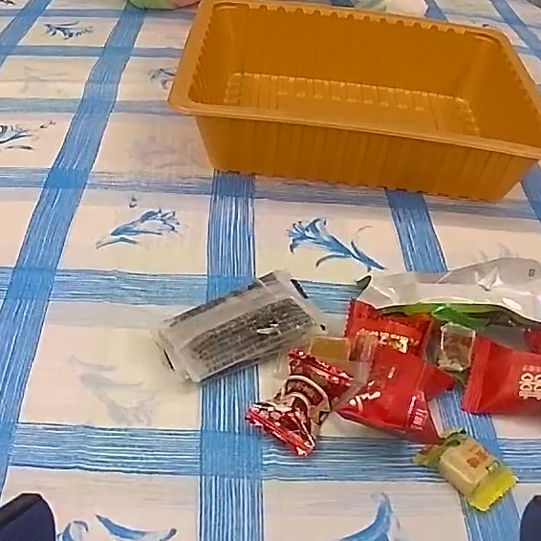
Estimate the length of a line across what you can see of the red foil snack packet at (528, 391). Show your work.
True span ≈ 3.2 cm
Opposite edges: (524, 413), (536, 352)
Span in the image = √((536 − 524)² + (413 − 352)²) = 62 px
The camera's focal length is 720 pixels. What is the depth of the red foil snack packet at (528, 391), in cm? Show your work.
Depth = focal length × true span / span in the image = 720 × 3.2 / 62 = 37.2 cm
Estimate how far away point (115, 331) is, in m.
0.37
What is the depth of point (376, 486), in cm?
31.7
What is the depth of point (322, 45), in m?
0.58
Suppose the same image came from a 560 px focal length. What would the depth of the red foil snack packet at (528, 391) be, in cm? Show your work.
Depth = focal length × true span / span in the image = 560 × 3.2 / 62 = 28.9 cm
